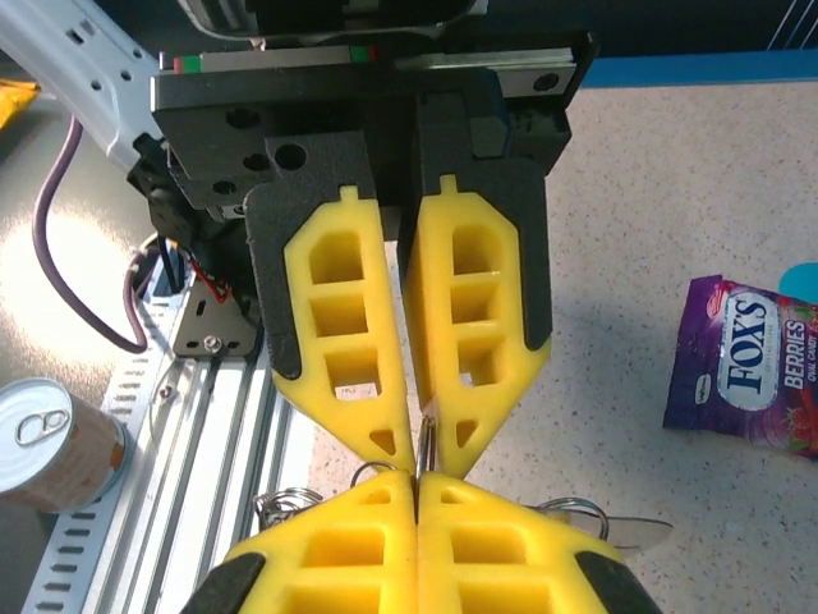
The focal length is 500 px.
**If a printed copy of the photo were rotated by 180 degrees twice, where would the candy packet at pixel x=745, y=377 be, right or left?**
right

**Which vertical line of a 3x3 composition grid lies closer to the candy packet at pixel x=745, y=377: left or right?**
right

